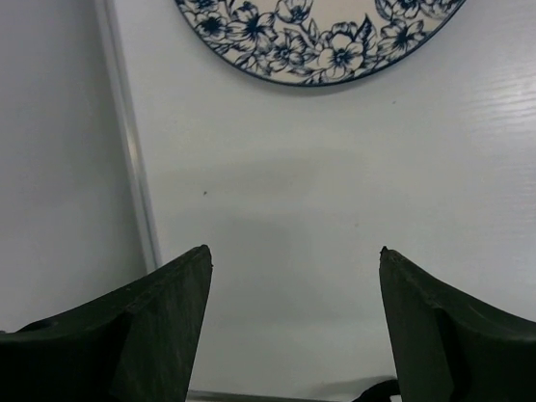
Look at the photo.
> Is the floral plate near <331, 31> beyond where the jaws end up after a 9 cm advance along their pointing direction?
Yes.
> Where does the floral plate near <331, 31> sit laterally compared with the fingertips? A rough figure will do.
Right: 2 cm.
